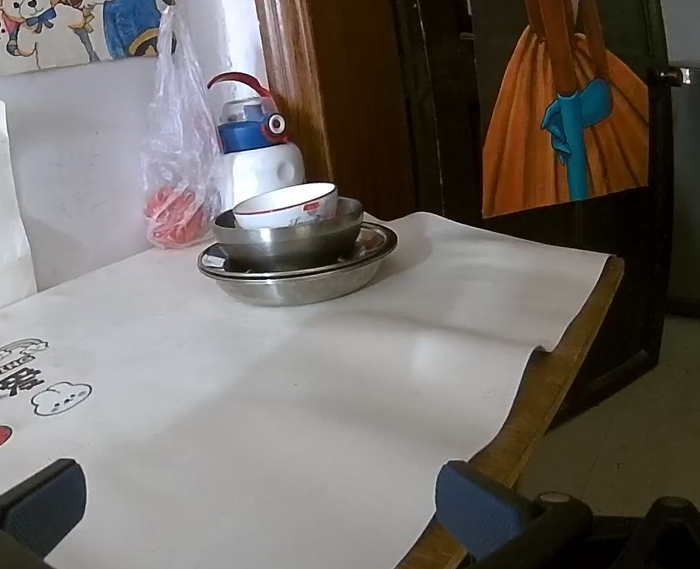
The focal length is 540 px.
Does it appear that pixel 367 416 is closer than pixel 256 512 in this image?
No

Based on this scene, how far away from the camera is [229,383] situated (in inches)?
12.13

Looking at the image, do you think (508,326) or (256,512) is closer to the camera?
(256,512)

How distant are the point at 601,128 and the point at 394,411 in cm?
104.3

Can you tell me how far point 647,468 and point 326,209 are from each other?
1078mm

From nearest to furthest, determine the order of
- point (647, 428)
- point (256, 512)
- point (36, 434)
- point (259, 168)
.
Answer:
point (256, 512)
point (36, 434)
point (259, 168)
point (647, 428)

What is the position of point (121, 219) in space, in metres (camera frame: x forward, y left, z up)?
(0.602, 0.265, 0.081)

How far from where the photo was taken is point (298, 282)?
0.396 m

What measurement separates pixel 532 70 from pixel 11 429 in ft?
3.227

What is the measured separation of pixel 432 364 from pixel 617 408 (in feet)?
4.097

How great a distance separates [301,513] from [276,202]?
13.00 inches

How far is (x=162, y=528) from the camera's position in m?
0.195

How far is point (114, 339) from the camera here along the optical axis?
38.3 cm

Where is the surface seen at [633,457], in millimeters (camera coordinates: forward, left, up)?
(1130, -687, -384)

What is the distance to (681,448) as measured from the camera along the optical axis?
1.131 meters

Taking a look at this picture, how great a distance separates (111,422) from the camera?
273mm

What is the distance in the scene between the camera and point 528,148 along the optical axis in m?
0.966

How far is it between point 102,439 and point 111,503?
0.186ft

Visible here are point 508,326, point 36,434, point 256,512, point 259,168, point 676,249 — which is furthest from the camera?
point 676,249

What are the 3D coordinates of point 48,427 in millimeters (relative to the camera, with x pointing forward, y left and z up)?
(270, 170, -80)

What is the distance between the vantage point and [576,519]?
0.247ft

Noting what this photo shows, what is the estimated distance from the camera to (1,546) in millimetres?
58

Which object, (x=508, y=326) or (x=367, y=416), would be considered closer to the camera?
(x=367, y=416)
